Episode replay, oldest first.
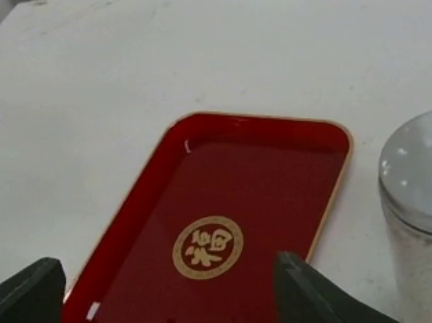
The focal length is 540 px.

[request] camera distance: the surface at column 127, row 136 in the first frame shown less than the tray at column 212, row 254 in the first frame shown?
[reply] no
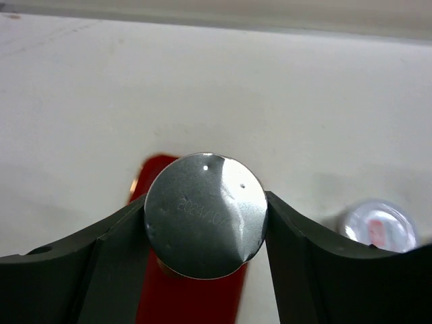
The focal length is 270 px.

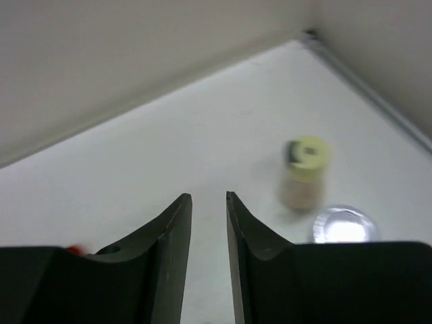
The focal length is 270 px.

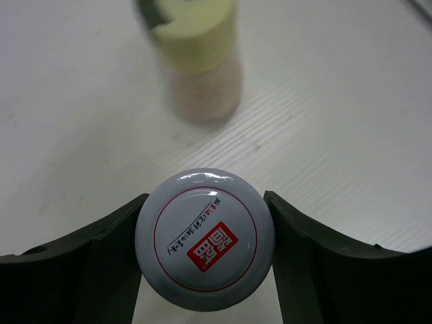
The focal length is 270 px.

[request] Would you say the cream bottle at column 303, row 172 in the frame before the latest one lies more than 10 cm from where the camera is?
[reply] yes
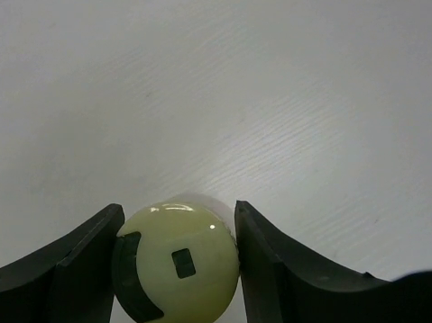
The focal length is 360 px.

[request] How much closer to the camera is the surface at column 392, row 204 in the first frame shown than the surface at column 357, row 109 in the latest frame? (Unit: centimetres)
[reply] 5.7 cm
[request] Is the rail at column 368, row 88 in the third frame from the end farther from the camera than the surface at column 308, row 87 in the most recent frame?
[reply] yes
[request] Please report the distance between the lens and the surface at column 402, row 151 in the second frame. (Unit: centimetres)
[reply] 34.8 cm
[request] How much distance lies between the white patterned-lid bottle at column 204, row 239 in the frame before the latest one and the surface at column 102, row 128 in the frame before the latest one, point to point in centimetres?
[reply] 16.4 cm
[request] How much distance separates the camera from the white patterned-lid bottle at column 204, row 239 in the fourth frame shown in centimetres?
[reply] 10.2 cm
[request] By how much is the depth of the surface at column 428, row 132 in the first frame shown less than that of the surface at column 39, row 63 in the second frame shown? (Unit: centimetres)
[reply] 25.5 cm
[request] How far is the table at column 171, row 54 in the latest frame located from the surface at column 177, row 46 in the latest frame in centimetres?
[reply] 0.8 cm
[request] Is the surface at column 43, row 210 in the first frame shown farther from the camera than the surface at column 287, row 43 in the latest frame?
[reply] yes
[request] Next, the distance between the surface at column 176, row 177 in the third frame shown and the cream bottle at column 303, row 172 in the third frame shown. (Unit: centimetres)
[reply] 22.6 cm
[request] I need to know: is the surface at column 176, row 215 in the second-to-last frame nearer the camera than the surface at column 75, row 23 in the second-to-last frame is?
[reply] yes
